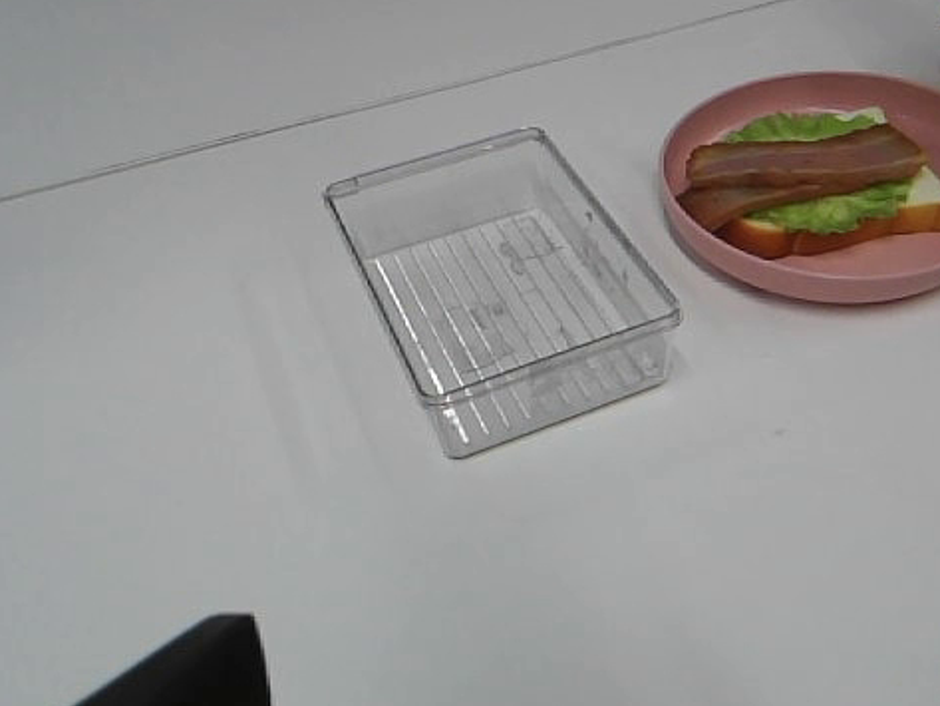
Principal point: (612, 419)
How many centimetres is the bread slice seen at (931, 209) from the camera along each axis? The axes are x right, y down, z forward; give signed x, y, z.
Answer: (18.2, -12.0, 56.2)
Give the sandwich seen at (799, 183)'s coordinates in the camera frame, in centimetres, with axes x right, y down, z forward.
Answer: (10.8, -13.4, 56.0)
